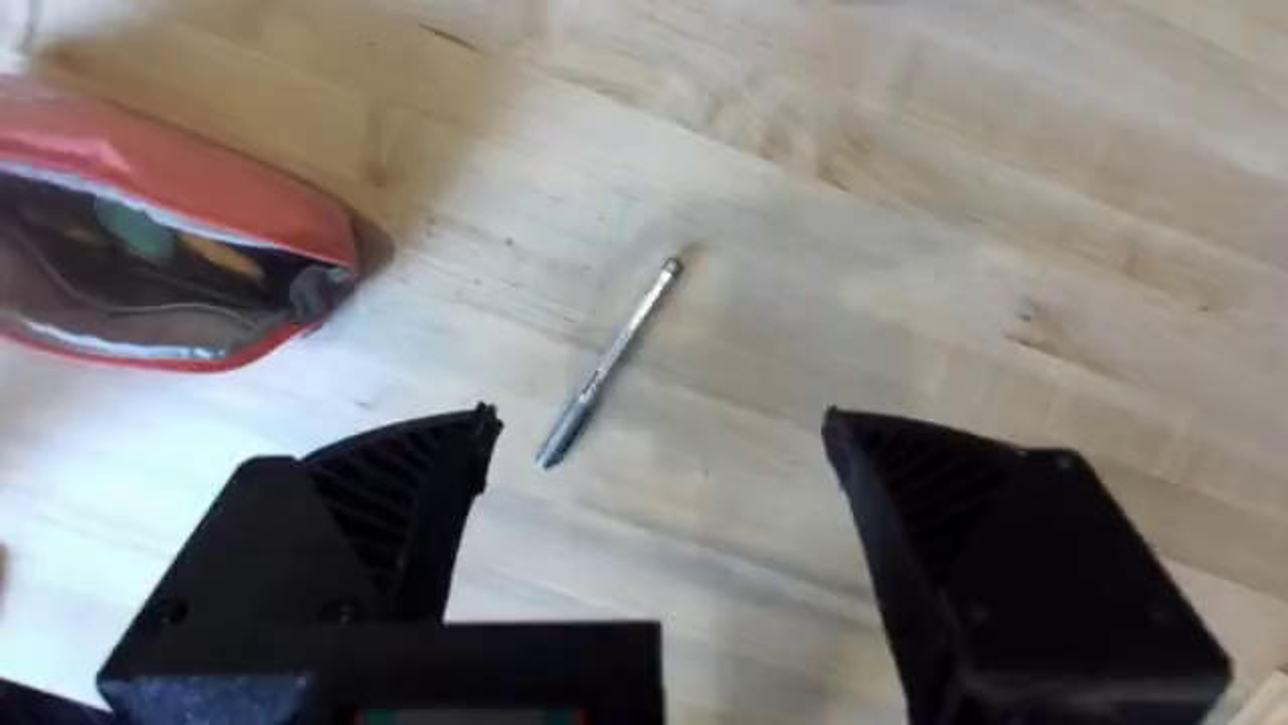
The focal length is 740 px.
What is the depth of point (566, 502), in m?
0.45
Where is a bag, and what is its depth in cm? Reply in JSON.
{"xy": [174, 254], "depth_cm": 36.4}
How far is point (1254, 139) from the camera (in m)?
0.41
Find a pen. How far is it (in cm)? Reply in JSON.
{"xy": [610, 363], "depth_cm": 42.5}
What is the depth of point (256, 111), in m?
0.40
